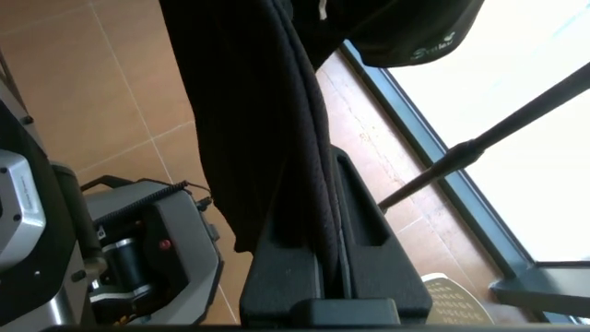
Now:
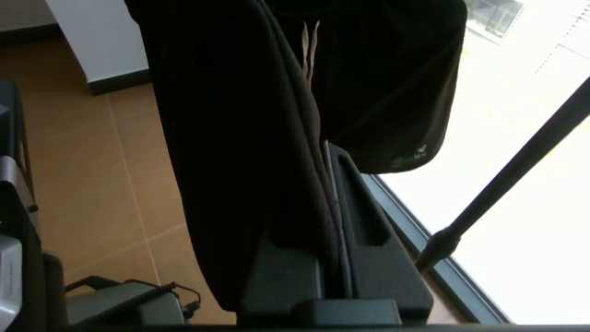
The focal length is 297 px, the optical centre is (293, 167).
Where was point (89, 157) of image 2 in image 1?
[74, 51]
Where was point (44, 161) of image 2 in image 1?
[25, 56]
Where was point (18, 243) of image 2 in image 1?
[24, 159]
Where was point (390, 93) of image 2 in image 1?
out of view
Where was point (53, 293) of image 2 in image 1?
[72, 202]
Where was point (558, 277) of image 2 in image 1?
[554, 174]
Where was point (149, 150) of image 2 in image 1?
[139, 42]
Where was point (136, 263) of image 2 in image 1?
[146, 161]
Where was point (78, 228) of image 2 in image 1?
[81, 128]
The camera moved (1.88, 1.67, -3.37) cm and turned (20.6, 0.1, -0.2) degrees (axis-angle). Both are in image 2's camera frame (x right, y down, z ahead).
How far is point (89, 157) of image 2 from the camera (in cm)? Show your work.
Same point in image 1: (74, 51)
Lens distortion: small
Without the rotation = (74, 51) rotated by (-20.6, -0.1, 0.2) degrees = (89, 162)
Disparity in y = 162 − 157 = 5 px, too small to triangulate
Depth ≈ 148.7 cm
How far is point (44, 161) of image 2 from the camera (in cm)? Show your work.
Same point in image 1: (25, 56)
Lens distortion: small
Without the rotation = (25, 56) rotated by (-20.6, -0.1, 0.2) degrees = (41, 167)
Disparity in y = 167 − 161 = 6 px, too small to triangulate
Depth ≈ 145.2 cm
